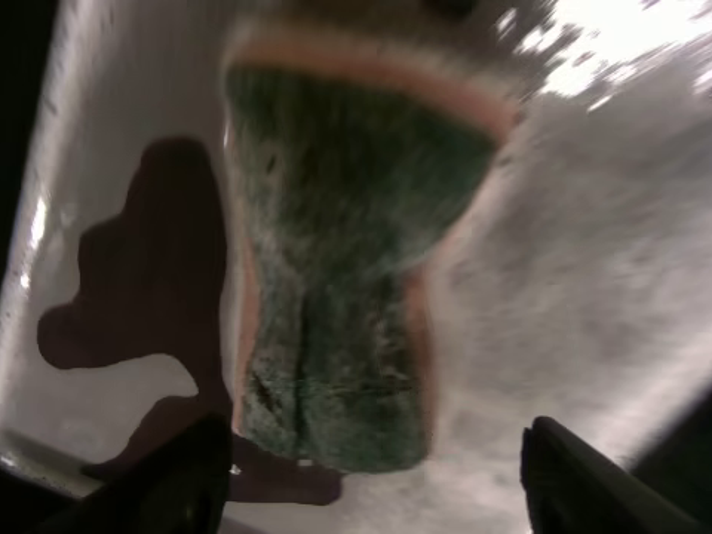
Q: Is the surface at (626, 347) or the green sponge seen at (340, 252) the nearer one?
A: green sponge seen at (340, 252)
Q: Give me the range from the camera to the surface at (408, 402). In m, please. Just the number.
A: 0.113
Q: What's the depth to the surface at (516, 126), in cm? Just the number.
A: 10.3
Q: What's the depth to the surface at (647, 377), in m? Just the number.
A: 0.123
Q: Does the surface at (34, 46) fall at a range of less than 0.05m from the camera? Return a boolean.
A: False
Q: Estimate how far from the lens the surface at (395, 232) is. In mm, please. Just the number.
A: 95
